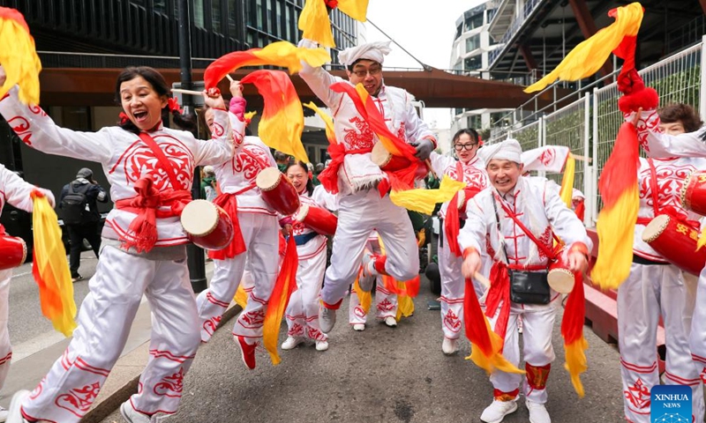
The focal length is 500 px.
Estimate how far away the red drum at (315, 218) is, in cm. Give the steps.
Edges: (296, 213), (336, 226)
True size ~ 38.2 cm
Size in pixels = sqrt((336 - 296)**2 + (226 - 213)**2) = 42 px
Distance from the camera = focal length * true size / size in pixels = 500 * 38.2 / 42 = 454.8 cm
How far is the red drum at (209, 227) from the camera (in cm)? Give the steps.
Edges: (181, 224), (232, 224)
True size ~ 25.7 cm
Size in pixels = 232 - 181 = 51 px
Distance from the camera = focal length * true size / size in pixels = 500 * 25.7 / 51 = 252.0 cm
